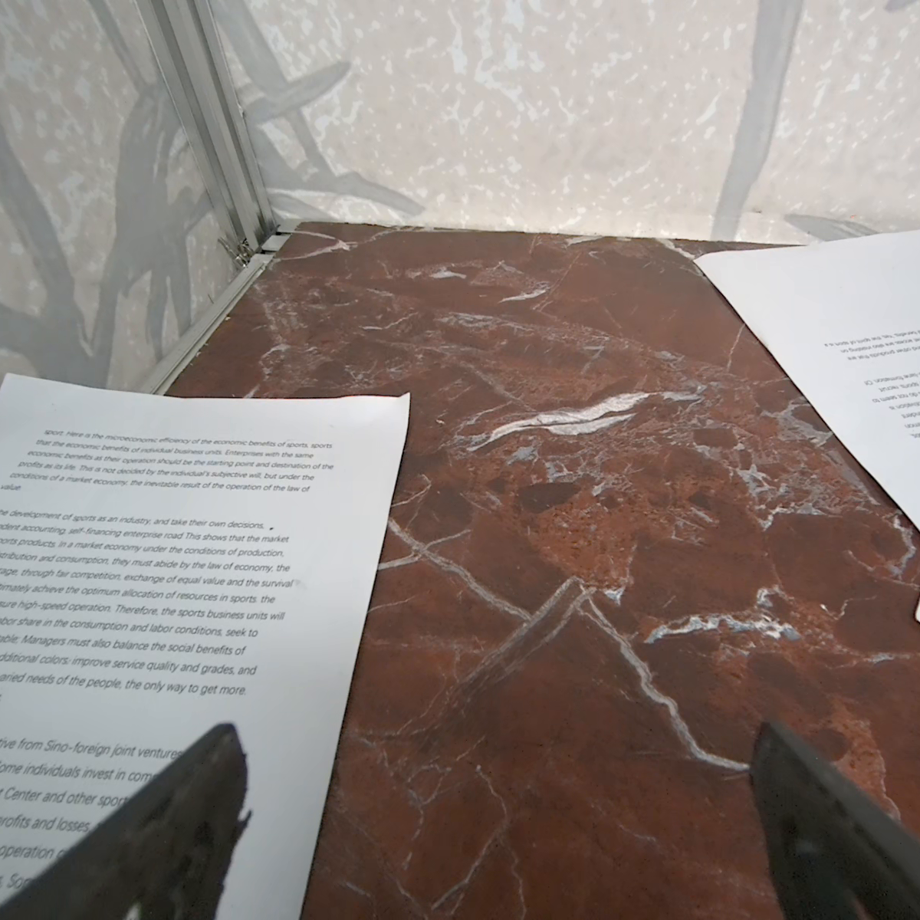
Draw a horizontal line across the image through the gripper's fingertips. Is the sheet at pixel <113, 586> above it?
Yes.
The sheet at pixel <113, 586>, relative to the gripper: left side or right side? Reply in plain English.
To bring the tool in line with the sheet at pixel <113, 586>, nudge it left.
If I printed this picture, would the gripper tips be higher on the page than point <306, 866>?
Yes.
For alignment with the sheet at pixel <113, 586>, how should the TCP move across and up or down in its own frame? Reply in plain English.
The in-plane displacement from the gripper axis to the sheet at pixel <113, 586> amounts to 14.9 cm to the left and 4.6 cm down.
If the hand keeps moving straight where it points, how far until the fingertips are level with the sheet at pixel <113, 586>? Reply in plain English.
Projected onto the approach axis, the distance from the fingertips to the sheet at pixel <113, 586> comes to 10.1 cm.
